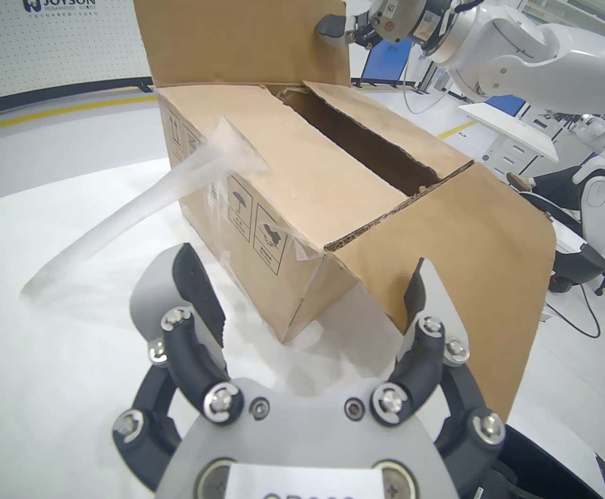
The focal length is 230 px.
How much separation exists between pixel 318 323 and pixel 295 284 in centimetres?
12.8

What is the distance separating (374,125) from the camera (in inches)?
10.59

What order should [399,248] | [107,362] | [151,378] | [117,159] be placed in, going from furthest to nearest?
[117,159] > [107,362] > [399,248] > [151,378]

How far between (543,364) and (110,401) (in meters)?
1.716

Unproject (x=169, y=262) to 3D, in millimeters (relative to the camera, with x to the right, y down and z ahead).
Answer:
(-54, 5, 92)

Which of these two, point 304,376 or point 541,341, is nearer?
point 304,376

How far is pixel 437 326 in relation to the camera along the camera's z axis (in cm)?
8.0

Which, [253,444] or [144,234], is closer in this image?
[253,444]

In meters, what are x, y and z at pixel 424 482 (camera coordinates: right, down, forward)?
(0.029, 0.057, 0.049)

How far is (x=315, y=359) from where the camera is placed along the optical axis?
9.81 inches

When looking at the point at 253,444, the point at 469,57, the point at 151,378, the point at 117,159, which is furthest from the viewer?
the point at 117,159

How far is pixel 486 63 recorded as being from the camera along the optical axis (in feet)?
0.809

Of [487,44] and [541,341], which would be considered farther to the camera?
[541,341]

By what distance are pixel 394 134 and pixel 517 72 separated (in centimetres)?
16.0

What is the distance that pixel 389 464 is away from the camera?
5.2 centimetres

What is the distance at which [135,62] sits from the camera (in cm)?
163.6

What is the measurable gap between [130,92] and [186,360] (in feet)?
8.306

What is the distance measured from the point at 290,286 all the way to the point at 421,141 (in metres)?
0.249

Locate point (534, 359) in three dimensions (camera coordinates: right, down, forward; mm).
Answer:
(1186, 564, 1035)

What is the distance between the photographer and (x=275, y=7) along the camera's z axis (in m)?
0.242

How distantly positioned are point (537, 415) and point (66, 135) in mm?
2954

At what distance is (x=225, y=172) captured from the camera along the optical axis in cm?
16.2

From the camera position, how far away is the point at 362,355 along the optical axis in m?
0.263
